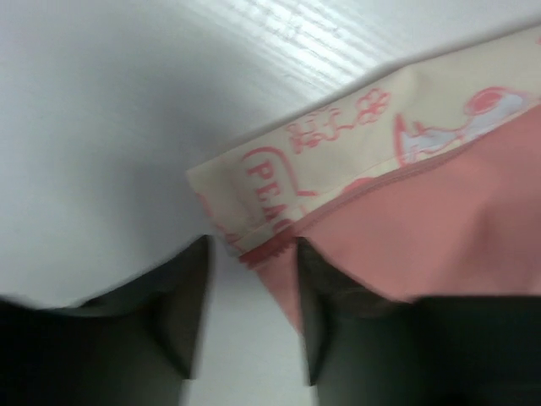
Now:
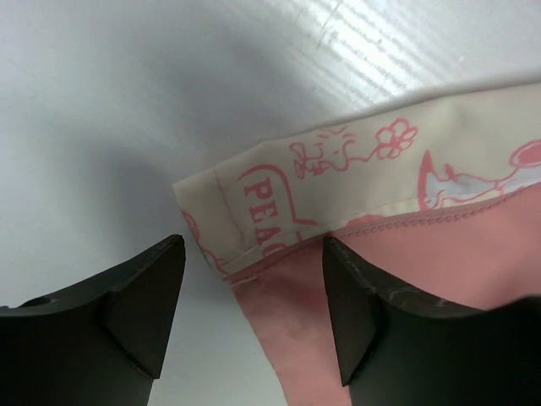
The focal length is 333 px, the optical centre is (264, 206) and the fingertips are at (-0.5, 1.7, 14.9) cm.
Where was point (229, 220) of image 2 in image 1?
[236, 200]
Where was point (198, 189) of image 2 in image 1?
[207, 172]
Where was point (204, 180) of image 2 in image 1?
[212, 165]
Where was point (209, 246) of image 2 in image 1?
[221, 223]
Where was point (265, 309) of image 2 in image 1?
[286, 283]
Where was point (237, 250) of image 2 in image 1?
[248, 228]
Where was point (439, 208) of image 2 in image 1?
[415, 162]
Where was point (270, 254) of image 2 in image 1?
[281, 230]
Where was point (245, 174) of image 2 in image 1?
[247, 157]
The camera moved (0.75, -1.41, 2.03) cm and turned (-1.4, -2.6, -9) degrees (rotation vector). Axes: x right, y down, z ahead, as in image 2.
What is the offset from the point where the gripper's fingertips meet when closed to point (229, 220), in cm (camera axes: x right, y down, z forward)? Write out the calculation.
Same point in image 1: (236, 200)
Lens distortion: small
Without the rotation = (236, 200) rotated by (1.4, 2.6, 9) degrees = (253, 189)
Disparity in y = 189 - 220 = -31 px
Pixels from centre = 189 - 206 = -17 px
Depth = (focal length · move down - pixels from centre · move ahead) / disparity = (333 · (-1.41) - (-17) · 2.03) / (-31) = (-469.53 - (-34.51)) / (-31) = -435.02 / (-31) = 14.0 cm
Right of the camera = (x - centre x) · depth / focal length = (229 - 264) · 14.0 / 333 = -1.5 cm
Down from the camera = (y - centre y) · depth / focal length = (220 - 206) · 14.0 / 333 = 0.6 cm
From the fingertips = (right, down, depth) - fingertips = (-1.5, 0.6, 14.0) - (-0.5, 1.7, 14.9) = (-1.0, -1.1, -0.9) cm
If I closed now, would that point be between the fingertips? maybe
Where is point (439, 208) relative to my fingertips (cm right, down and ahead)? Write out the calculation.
Same point in image 1: (415, 162)
Lens distortion: small
Without the rotation = (415, 162) rotated by (1.4, 2.6, 9) degrees = (440, 179)
Disparity in y = 179 - 208 = -29 px
Pixels from centre = 179 - 206 = -27 px
Depth = (focal length · move down - pixels from centre · move ahead) / disparity = (333 · (-1.41) - (-27) · 2.03) / (-29) = (-469.53 - (-54.81)) / (-29) = -414.72 / (-29) = 14.3 cm
Right of the camera = (x - centre x) · depth / focal length = (439 - 264) · 14.3 / 333 = 7.5 cm
Down from the camera = (y - centre y) · depth / focal length = (208 - 206) · 14.3 / 333 = 0.1 cm
From the fingertips = (right, down, depth) - fingertips = (7.5, 0.1, 14.3) - (-0.5, 1.7, 14.9) = (8.0, -1.6, -0.6) cm
If I closed now, would that point be between the fingertips? no
